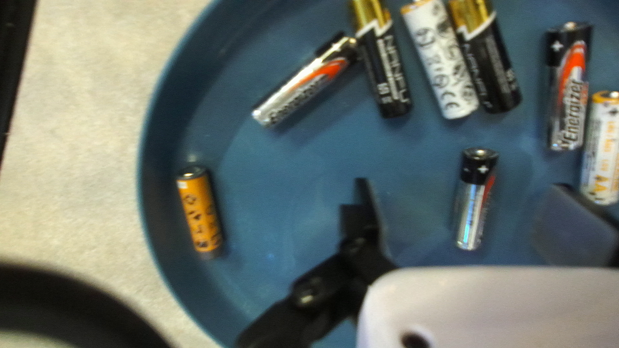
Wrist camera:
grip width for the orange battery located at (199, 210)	15mm.
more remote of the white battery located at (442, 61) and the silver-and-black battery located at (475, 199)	The silver-and-black battery.
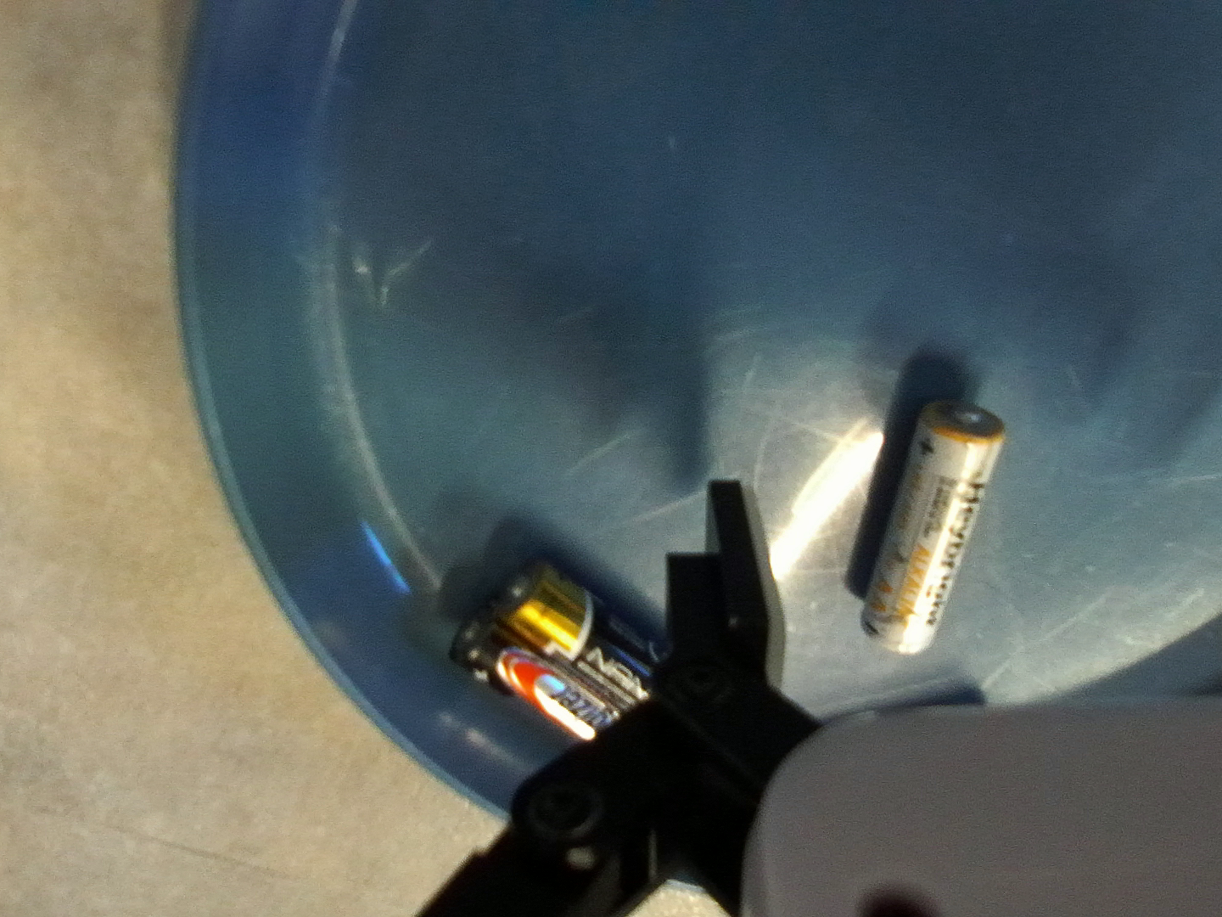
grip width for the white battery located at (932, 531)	14mm.
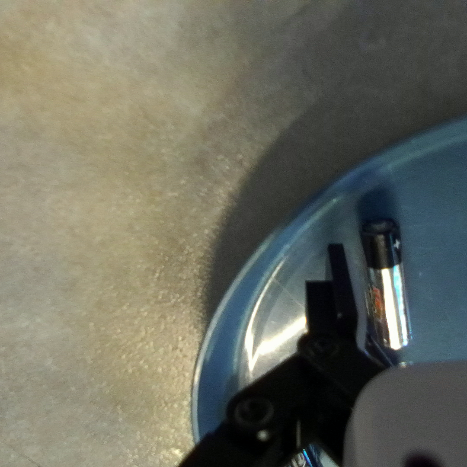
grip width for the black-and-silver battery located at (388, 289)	12mm.
